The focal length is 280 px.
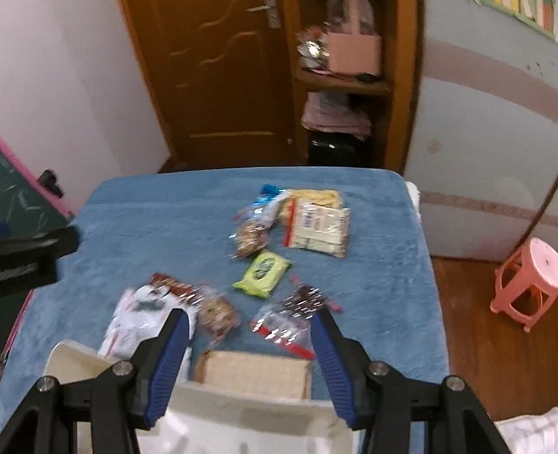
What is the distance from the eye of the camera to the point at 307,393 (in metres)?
0.246

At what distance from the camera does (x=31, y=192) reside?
0.549 meters

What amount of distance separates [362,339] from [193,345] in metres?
0.199

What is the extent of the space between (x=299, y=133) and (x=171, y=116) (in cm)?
79.3

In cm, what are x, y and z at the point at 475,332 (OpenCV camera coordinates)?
(83.7, 41.7, 87.5)

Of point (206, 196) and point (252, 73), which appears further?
point (252, 73)

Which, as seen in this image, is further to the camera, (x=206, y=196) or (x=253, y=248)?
(x=206, y=196)

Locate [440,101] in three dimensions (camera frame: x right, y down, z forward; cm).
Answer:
(47.9, -36.6, 64.3)

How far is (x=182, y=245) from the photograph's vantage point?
40.4 cm

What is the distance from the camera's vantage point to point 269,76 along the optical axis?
1283 millimetres

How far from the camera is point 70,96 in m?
0.833

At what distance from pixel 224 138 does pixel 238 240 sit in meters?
1.388

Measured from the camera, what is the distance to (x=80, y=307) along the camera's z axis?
0.333 meters

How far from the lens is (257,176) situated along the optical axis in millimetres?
502

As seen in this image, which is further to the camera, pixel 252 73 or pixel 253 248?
pixel 252 73

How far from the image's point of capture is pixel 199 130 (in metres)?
1.590

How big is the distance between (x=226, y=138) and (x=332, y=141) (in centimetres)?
77.7

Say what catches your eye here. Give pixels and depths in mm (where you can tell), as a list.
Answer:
- bin (248, 423): 231 mm
- green packet (261, 270): 347 mm
- dark snack bag (301, 303): 318 mm
- pink stool (530, 281)
- brown cracker packet (255, 372): 261 mm
